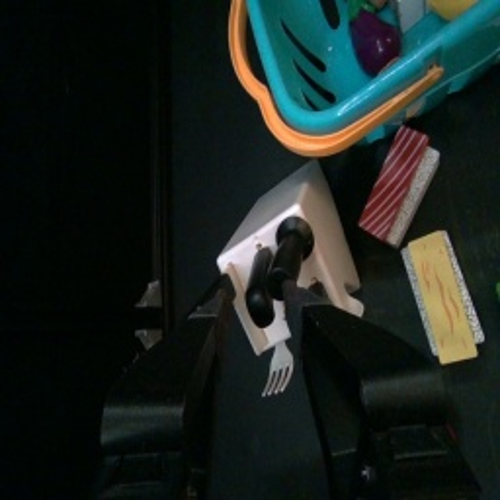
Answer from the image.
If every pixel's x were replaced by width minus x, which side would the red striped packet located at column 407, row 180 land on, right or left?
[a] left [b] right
a
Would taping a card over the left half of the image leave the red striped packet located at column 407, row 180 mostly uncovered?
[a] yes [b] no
a
